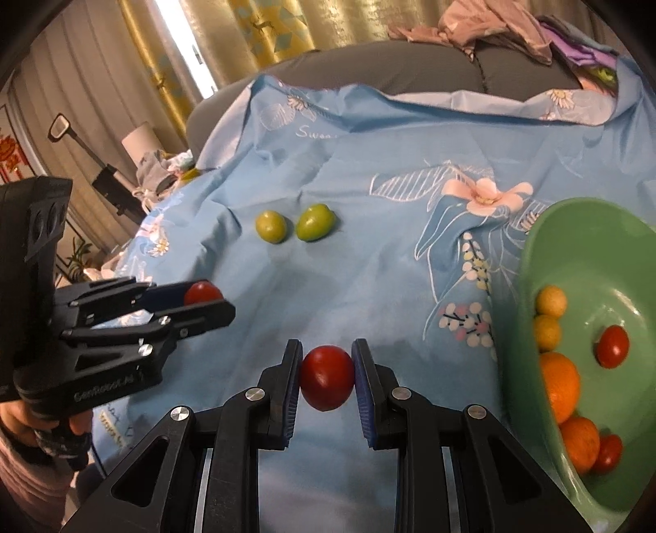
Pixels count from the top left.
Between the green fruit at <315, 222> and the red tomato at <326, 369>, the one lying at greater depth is the green fruit.
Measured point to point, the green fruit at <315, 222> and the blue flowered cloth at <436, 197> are 5.0 inches apart.
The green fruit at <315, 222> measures 1.7 inches across.
